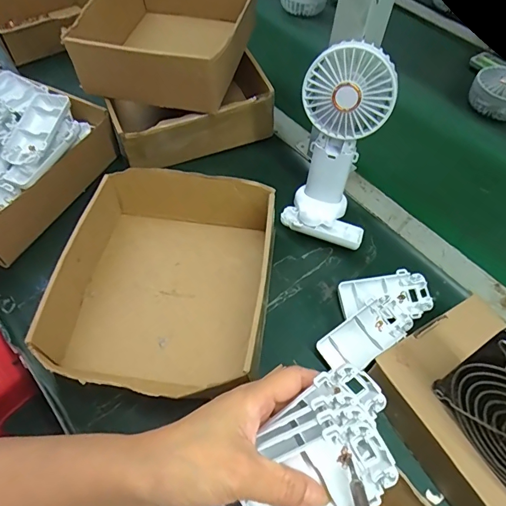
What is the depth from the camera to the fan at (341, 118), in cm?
42.2
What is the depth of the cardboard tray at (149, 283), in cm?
40.9
